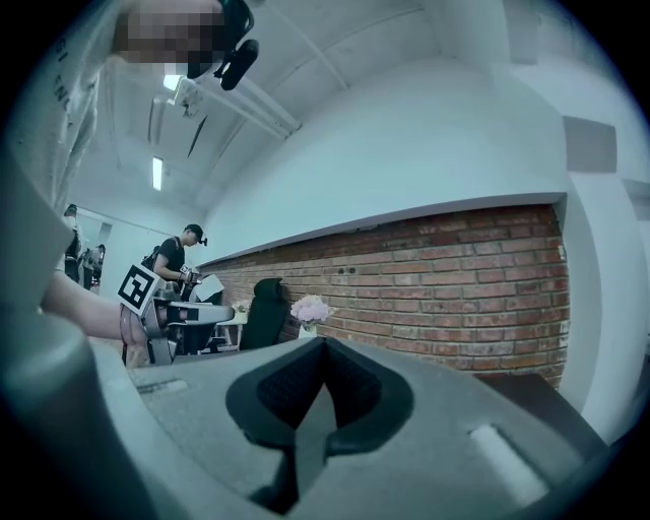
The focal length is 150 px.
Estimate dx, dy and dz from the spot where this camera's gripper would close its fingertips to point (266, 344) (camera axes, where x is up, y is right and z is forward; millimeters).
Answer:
(-478, -376, 766)

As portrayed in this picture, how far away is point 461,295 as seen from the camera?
1.673 ft

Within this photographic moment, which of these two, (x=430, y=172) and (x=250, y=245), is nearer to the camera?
(x=430, y=172)

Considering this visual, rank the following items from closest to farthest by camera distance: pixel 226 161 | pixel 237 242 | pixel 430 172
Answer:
1. pixel 430 172
2. pixel 237 242
3. pixel 226 161

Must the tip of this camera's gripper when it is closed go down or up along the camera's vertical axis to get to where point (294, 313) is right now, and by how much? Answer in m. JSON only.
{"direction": "down", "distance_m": 0.130}

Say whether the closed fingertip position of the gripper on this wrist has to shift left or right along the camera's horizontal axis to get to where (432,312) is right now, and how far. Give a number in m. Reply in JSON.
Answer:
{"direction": "right", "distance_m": 0.463}

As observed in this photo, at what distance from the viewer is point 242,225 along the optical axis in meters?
1.63

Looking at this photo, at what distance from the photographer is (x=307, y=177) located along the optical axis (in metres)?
1.08

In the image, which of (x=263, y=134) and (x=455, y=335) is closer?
(x=455, y=335)

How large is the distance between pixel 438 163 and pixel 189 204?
5130mm

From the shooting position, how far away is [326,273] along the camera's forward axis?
95.3 cm

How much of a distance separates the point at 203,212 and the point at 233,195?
2276 mm

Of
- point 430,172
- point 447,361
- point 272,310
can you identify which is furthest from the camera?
point 272,310

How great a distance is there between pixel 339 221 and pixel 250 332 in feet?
3.37

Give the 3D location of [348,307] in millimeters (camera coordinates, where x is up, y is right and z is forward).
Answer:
(-249, 122, 814)

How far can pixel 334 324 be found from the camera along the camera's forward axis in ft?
2.77

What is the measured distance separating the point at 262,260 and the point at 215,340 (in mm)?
829

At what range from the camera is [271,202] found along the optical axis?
1314 millimetres

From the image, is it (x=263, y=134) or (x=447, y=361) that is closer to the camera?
(x=447, y=361)

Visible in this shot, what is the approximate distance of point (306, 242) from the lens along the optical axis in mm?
1120

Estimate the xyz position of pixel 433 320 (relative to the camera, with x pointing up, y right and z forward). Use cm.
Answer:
(-25.3, 45.9, 55.8)

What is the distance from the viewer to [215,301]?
194.4 centimetres

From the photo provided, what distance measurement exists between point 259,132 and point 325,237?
2.08 metres

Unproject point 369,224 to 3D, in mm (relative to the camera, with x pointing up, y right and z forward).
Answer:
(194, 224, 777)

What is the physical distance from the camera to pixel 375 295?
74.2 centimetres

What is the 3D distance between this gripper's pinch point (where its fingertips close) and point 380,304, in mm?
686

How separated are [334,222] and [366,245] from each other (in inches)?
8.38
